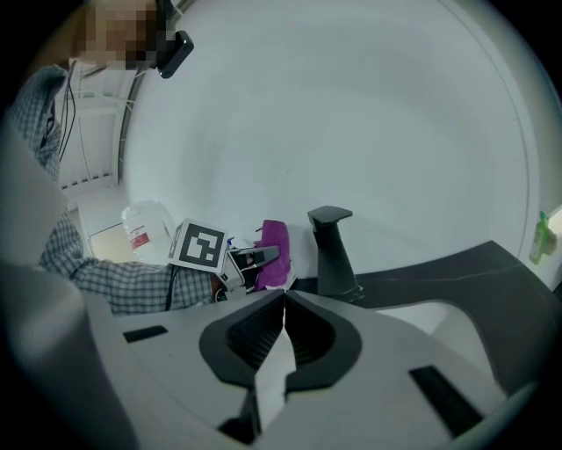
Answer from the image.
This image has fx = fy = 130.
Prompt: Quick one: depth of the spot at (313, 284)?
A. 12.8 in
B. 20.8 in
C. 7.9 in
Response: A. 12.8 in

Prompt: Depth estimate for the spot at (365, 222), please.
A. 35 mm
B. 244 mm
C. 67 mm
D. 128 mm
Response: B. 244 mm

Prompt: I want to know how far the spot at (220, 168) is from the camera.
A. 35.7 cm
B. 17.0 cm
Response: A. 35.7 cm

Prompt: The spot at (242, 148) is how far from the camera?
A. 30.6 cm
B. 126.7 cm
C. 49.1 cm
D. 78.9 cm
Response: A. 30.6 cm

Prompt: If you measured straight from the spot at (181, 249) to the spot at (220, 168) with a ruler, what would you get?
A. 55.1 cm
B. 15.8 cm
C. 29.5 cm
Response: C. 29.5 cm

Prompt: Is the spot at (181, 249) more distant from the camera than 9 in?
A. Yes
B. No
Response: B. No

